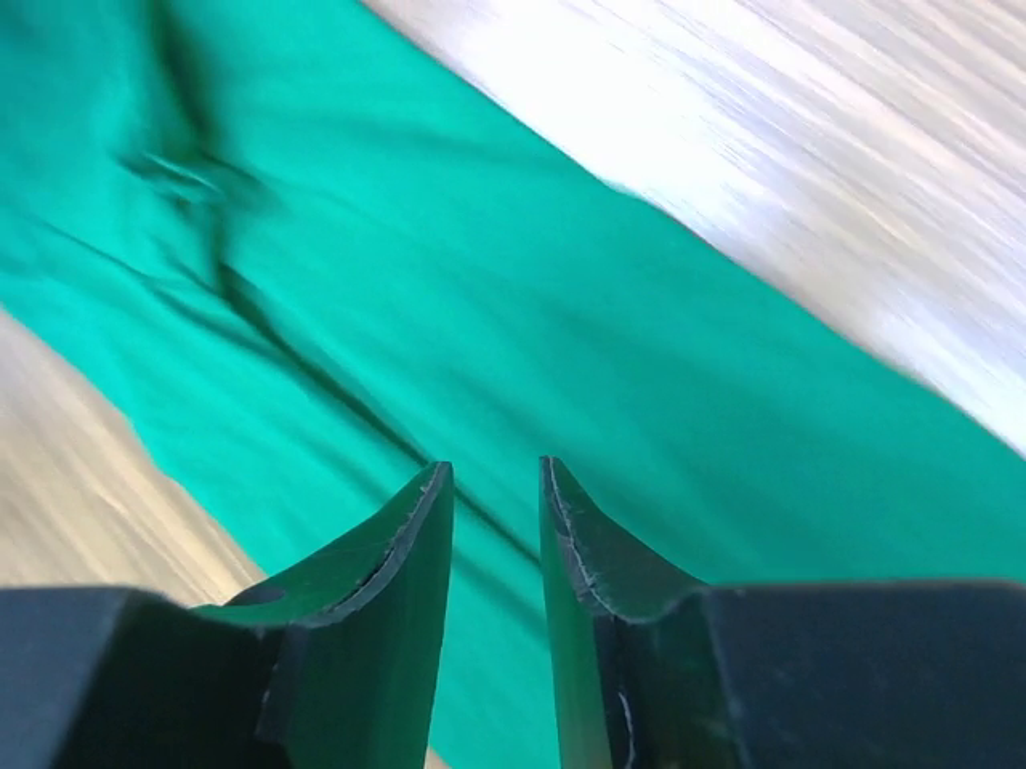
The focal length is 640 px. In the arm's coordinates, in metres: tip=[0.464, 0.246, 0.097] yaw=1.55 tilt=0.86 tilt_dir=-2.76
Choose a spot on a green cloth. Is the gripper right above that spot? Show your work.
Green cloth: at (329, 276)
Spot straight below the gripper: (578, 431)
Offset right in the image ≈ -0.090 m
Offset up in the image ≈ 0.052 m
Image right, in the arm's axes = (cos(yaw), sin(yaw)) = (cos(1.55), sin(1.55)) = (0.021, 1.000)
Image up, in the arm's axes = (-sin(yaw), cos(yaw)) = (-1.000, 0.021)
Move = offset right * image right + offset up * image up = -0.090 * (0.021, 1.000) + 0.052 * (-1.000, 0.021) = (-0.054, -0.089) m
Target = tip + move = (0.464, 0.246) + (-0.054, -0.089) = (0.410, 0.157) m
Distance to move = sqrt((-0.054)^2 + (-0.089)^2) = 0.104 m
Lined up (within 0.02 m)? 0.104 >= 0.02, so no
